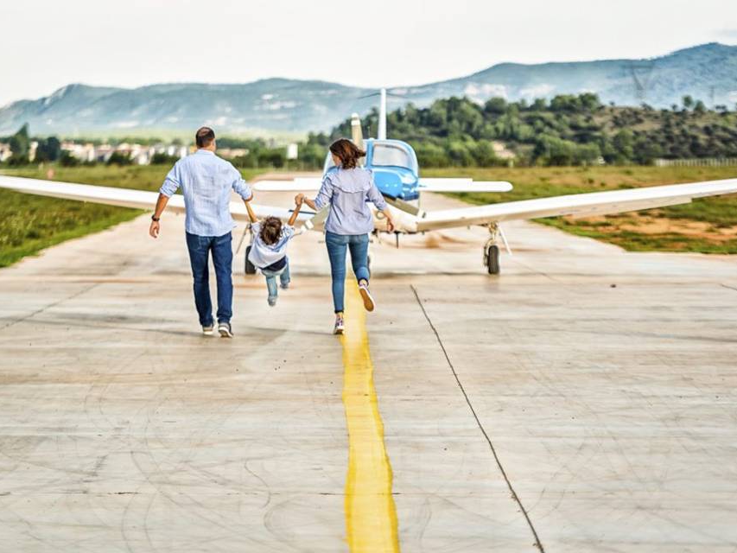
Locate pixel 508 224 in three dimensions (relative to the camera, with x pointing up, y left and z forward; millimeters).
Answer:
(1295, -3468, 33153)

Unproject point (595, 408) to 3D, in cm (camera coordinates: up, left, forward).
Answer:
(-85, -146, 858)

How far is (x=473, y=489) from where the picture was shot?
6.41 meters

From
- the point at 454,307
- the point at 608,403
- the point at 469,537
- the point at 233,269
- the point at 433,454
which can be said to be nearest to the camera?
the point at 469,537

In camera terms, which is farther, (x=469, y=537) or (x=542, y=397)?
(x=542, y=397)

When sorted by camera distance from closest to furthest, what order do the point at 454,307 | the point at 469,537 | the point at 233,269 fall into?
the point at 469,537 < the point at 454,307 < the point at 233,269

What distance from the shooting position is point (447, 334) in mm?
12195

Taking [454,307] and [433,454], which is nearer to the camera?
[433,454]

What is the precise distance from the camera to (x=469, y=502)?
20.3ft

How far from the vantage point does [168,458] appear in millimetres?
7122

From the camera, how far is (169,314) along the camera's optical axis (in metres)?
13.9

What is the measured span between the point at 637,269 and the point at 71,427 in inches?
508

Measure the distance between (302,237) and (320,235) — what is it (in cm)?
91

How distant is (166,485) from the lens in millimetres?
6513

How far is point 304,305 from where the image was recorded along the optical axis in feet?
48.7

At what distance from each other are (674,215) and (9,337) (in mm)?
29585

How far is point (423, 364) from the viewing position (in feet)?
34.4

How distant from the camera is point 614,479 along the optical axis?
6608 mm

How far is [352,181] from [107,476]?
240 inches

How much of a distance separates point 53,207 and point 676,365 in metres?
36.1

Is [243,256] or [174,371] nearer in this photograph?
[174,371]

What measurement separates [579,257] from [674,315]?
8.89 m

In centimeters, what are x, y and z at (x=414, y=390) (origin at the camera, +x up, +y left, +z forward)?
(-79, -32, 925)
